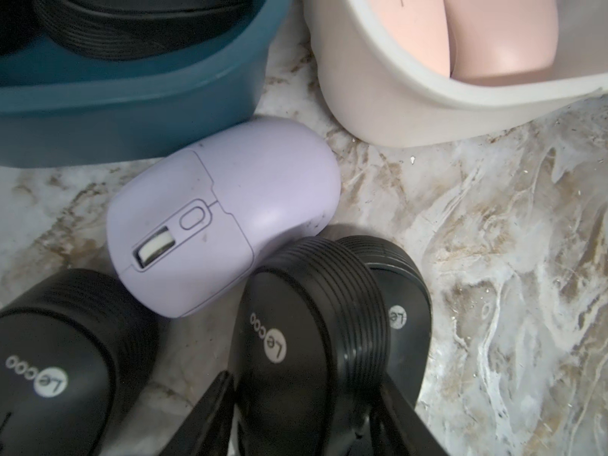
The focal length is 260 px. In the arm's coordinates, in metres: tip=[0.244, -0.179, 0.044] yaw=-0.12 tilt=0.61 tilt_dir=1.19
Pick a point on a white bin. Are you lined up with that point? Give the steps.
White bin: pixel (400, 106)
Spot straight below the gripper: (296, 382)
Offset right in the image ≈ 0.037 m
Offset up in the image ≈ 0.095 m
Image right, in the arm's axes = (cos(yaw), sin(yaw)) = (cos(-0.12), sin(-0.12)) = (0.993, -0.120)
Image up, in the arm's axes = (-sin(yaw), cos(yaw)) = (0.120, 0.993)
Move = offset right × image right + offset up × image up = 0.037 × (0.993, -0.120) + 0.095 × (0.120, 0.993) = (0.048, 0.090) m
New position = tip + move = (0.244, -0.179) + (0.048, 0.090) = (0.292, -0.089) m
Length of the move = √(0.048² + 0.090²) = 0.102 m
Lined up (within 0.02 m)? 0.102 ≥ 0.02, so no
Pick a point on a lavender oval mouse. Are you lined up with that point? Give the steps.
Lavender oval mouse: pixel (245, 192)
Spot straight below the gripper: (296, 382)
Offset right in the image ≈ -0.019 m
Offset up in the image ≈ 0.066 m
Image right, in the arm's axes = (cos(yaw), sin(yaw)) = (cos(-0.12), sin(-0.12)) = (0.993, -0.120)
Image up, in the arm's axes = (-sin(yaw), cos(yaw)) = (0.120, 0.993)
Move = offset right × image right + offset up × image up = -0.019 × (0.993, -0.120) + 0.066 × (0.120, 0.993) = (-0.011, 0.068) m
New position = tip + move = (0.244, -0.179) + (-0.011, 0.068) = (0.233, -0.111) m
Length of the move = √((-0.011)² + 0.068²) = 0.069 m
Lined up (within 0.02 m)? 0.069 ≥ 0.02, so no
